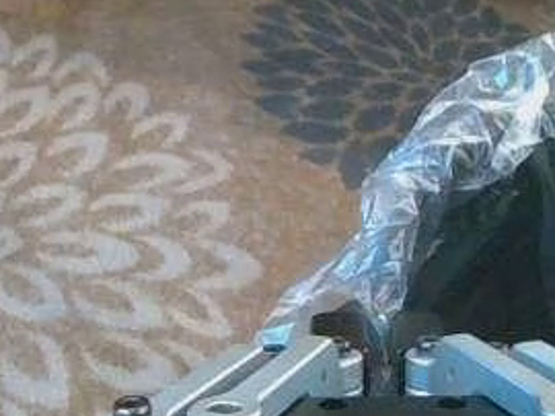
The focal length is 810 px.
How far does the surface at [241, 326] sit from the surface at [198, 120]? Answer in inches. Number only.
7.9

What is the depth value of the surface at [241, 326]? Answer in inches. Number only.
22.7

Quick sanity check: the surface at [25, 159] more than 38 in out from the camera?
no

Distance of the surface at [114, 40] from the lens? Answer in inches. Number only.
28.8

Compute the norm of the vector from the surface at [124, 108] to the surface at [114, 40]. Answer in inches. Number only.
3.4

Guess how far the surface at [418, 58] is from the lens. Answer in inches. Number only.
32.4

